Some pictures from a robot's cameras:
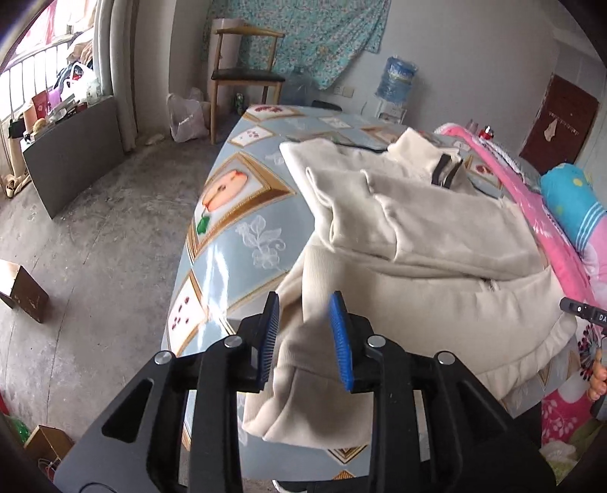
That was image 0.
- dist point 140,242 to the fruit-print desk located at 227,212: 28.1 inches
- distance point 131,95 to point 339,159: 57.2 inches
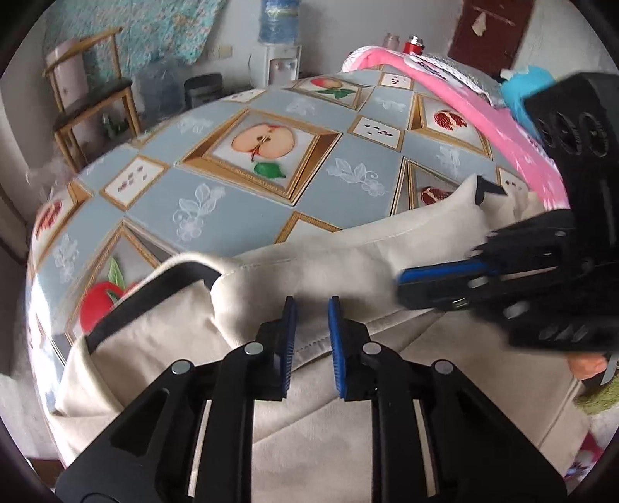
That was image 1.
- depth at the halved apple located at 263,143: 9.1 inches
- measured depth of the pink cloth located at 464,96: 14.9 inches
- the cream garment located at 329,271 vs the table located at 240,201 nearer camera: the cream garment
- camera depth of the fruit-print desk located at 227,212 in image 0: 9.2 inches
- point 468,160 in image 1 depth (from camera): 10.1 inches
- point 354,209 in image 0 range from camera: 8.6 inches
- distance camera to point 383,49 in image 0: 52.2 inches
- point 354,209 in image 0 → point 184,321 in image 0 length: 7.3 inches
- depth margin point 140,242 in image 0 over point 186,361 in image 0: 25.2 inches
